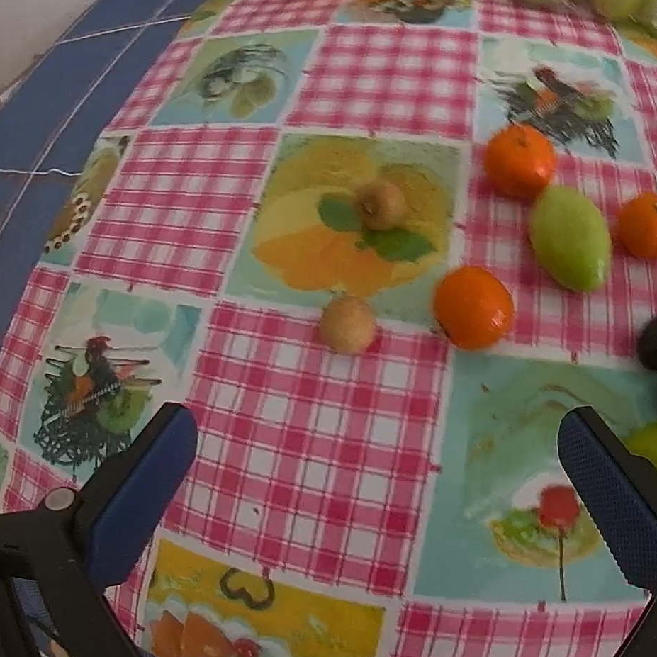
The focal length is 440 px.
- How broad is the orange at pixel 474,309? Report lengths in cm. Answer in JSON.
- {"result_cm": 3.2}
